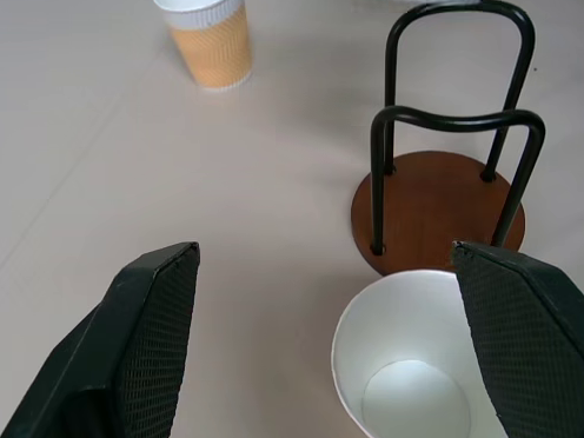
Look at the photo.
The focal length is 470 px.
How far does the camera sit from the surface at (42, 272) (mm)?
Roughly 316 millimetres from the viewpoint.
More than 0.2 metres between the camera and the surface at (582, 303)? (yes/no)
no
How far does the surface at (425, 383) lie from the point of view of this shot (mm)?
240 millimetres, roughly.
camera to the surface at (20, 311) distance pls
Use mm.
Depth: 300 millimetres.
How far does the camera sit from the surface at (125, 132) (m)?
It's about 0.388 metres away.
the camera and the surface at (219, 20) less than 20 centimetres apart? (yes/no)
no
